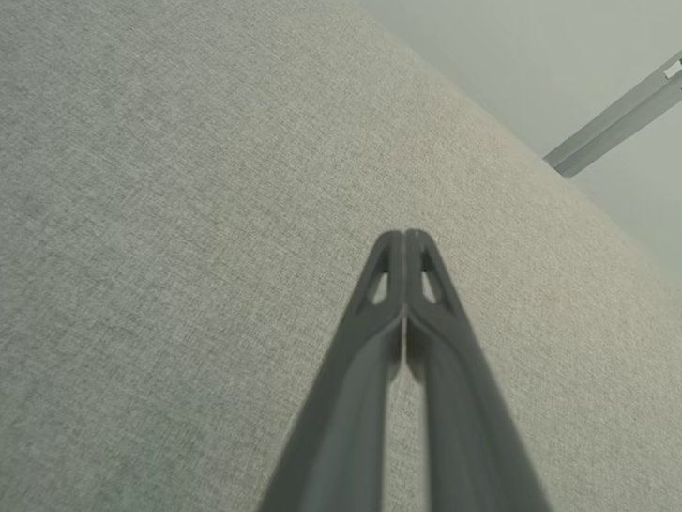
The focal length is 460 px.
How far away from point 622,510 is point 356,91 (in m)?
0.293

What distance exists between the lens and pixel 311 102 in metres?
0.267

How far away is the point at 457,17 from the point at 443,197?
488 mm

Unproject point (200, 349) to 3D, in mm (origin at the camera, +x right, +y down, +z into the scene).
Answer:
(-50, 33, 174)

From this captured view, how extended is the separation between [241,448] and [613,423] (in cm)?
22.5

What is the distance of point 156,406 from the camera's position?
0.160 m

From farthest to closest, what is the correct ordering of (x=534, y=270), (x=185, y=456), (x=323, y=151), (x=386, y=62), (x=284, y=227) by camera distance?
(x=386, y=62)
(x=534, y=270)
(x=323, y=151)
(x=284, y=227)
(x=185, y=456)

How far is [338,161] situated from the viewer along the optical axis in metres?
0.253

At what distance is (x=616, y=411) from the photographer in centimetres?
27.2

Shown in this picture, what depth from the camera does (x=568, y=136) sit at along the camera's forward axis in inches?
28.47

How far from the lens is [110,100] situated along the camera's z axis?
202 millimetres

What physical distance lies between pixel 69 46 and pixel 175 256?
0.364 ft

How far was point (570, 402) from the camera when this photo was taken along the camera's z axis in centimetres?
25.5

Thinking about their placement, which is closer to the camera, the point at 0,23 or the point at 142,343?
the point at 142,343

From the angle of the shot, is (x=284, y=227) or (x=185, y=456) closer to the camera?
(x=185, y=456)

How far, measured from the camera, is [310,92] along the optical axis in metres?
0.272

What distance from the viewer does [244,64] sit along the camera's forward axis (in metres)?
0.255

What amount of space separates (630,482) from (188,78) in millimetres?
327

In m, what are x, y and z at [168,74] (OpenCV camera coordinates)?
(-0.083, -0.089, 0.224)

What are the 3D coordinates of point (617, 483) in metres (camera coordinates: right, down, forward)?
(0.154, 0.127, 0.246)

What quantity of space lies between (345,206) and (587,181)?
70.7 centimetres

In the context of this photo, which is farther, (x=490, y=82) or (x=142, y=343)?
(x=490, y=82)

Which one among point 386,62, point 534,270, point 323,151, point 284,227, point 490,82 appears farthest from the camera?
point 490,82
